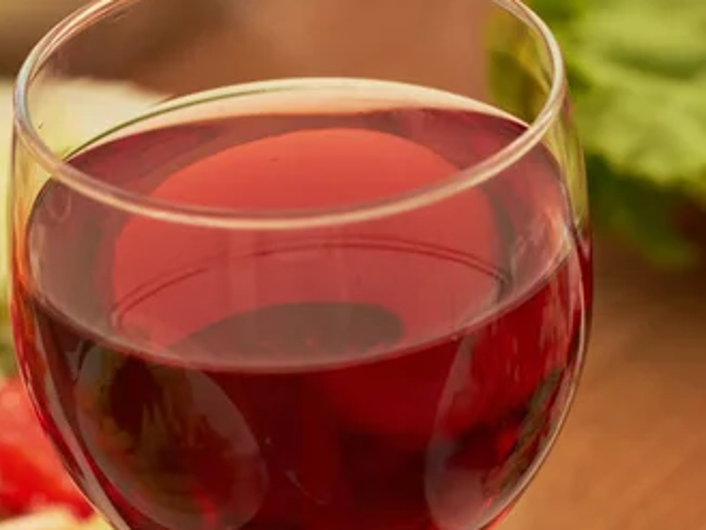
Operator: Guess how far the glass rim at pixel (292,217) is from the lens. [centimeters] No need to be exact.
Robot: 31cm.
